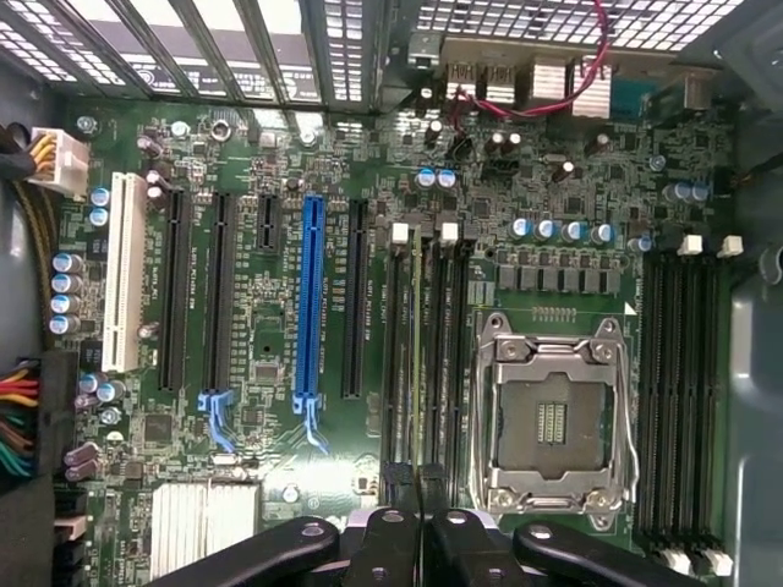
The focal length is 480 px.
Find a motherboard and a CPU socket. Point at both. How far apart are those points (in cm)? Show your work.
Motherboard: pixel (319, 302), depth ≈ 22.4 cm
CPU socket: pixel (553, 449), depth ≈ 23.0 cm
Gap across the image ≈ 13.2 cm
Depth gap = 23.0 - 22.4 = 0.6 cm
Total distance = sqrt(gap across the image^2 + depth gap^2) = sqrt(13.2^2 + 0.6^2) = 13.2 cm
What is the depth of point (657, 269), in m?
0.23
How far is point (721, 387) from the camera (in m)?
0.24
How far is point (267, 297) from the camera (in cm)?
22.5
